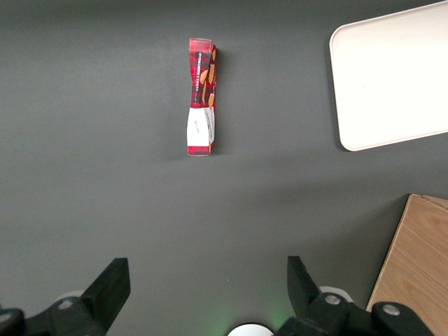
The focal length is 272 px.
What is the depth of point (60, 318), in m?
0.096
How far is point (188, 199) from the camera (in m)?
0.646
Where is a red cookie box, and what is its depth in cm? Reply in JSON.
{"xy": [201, 99], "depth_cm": 50.1}
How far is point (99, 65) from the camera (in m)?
0.581
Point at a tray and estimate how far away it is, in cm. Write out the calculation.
Pixel: (391, 77)
Endpoints: (387, 14), (401, 141)
Apparent span = √((401 − 387)² + (141 − 14)²) = 128 px
True span ≈ 26.5 cm
Depth = focal length × true span ÷ apparent span = 272 × 26.5 ÷ 128 = 56.3 cm
